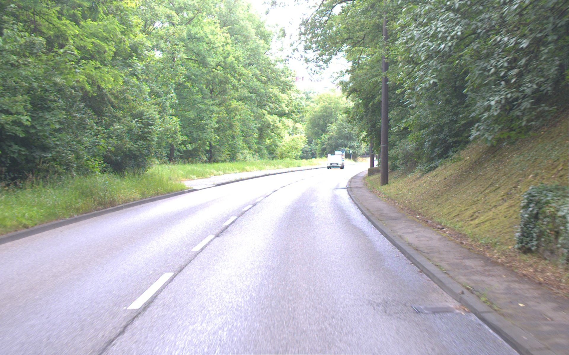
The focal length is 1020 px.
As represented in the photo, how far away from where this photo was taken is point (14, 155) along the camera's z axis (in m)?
23.3

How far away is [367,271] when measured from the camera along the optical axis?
13680mm

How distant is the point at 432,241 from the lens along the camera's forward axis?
57.3 ft

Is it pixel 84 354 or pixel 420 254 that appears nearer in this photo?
pixel 84 354

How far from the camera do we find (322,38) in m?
47.3

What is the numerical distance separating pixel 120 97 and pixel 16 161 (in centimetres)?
1268

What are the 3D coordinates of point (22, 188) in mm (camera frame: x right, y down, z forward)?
(-5861, 327, 22885)

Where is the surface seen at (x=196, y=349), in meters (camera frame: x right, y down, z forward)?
(-0.68, 1.38, 8.03)

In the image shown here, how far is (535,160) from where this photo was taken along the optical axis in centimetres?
2173

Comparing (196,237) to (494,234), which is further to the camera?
(196,237)

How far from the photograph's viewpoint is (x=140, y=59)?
1572 inches

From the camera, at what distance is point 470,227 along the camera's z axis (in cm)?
1864

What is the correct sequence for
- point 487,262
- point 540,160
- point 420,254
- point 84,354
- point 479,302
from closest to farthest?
point 84,354 → point 479,302 → point 487,262 → point 420,254 → point 540,160

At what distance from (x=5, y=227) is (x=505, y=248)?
8681 millimetres

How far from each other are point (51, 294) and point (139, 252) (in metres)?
4.93

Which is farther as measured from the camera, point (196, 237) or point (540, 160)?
point (540, 160)

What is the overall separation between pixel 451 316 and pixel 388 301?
3.81ft

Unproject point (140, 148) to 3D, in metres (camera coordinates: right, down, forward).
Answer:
(-5.35, -0.97, 38.31)

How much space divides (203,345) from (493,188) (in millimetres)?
15009

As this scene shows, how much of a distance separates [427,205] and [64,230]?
1074cm

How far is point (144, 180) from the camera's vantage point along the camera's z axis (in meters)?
33.5

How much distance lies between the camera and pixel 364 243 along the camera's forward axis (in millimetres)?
18224

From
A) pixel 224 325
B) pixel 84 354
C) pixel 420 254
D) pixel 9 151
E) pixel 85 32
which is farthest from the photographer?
pixel 85 32
